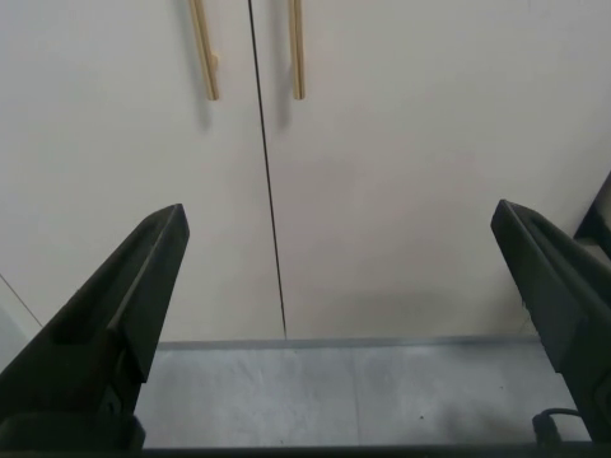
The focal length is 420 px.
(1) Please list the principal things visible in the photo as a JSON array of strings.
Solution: ["cabinet doors", "door handles", "floor", "gripper fingers"]
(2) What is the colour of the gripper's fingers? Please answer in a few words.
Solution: Black or very dark grey
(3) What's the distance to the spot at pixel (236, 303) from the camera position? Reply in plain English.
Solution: The camera is separated from the spot at pixel (236, 303) by 62.2 cm.
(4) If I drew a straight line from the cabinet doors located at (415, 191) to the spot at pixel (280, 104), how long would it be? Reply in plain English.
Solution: The distance of the cabinet doors located at (415, 191) from the spot at pixel (280, 104) is about 18.8 cm.
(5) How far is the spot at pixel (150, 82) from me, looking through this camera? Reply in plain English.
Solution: From the viewpoint of this photo, the spot at pixel (150, 82) is 39.1 cm away.
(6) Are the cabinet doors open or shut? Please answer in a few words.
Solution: They are shut
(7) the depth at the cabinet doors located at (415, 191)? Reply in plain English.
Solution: Along the camera's viewing axis, the cabinet doors located at (415, 191) is 48.5 cm out.
